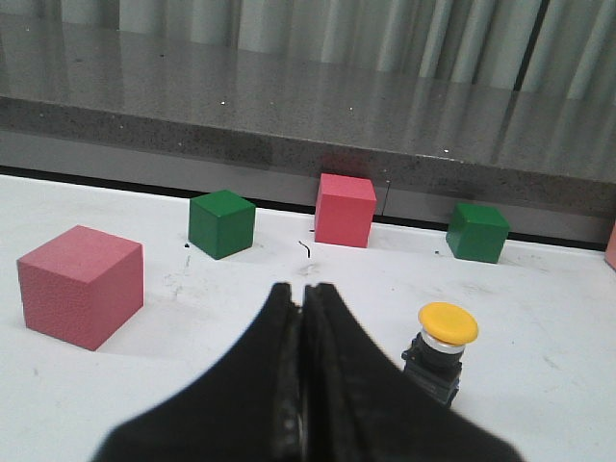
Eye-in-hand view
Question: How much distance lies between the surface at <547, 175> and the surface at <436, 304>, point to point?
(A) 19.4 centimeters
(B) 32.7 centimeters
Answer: B

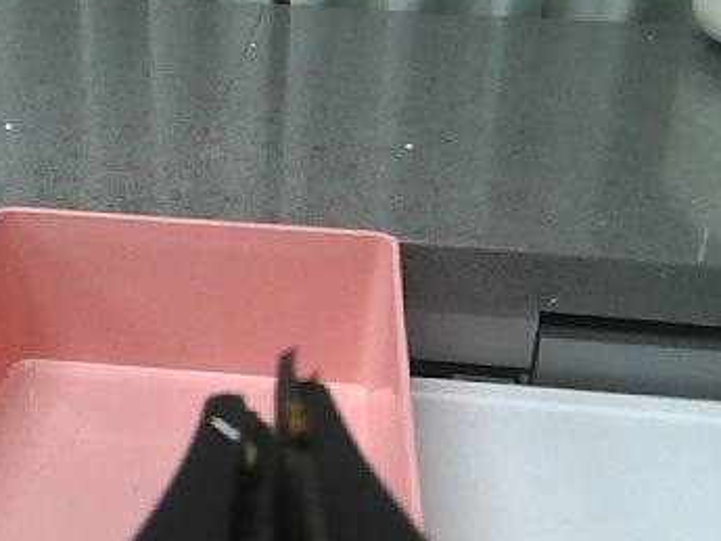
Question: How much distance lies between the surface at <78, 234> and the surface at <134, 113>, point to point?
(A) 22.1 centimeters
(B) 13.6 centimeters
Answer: A

